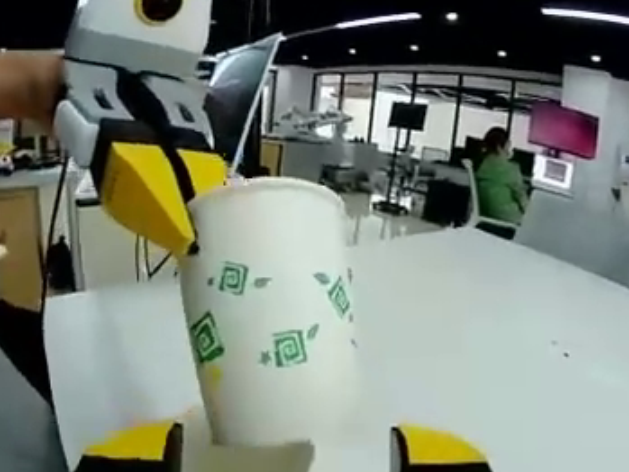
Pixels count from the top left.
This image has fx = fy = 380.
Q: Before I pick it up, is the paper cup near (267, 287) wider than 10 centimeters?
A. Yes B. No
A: B. No
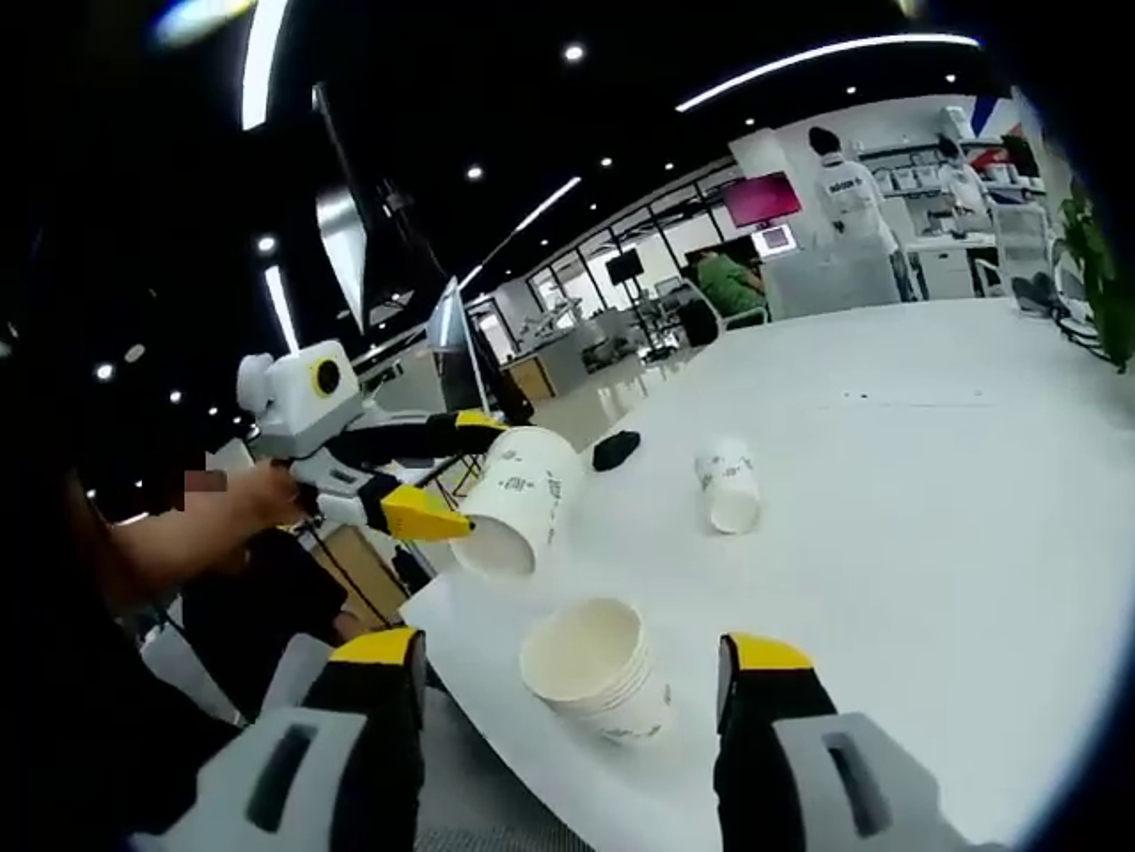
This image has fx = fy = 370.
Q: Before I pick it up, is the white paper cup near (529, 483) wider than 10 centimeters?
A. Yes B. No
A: B. No
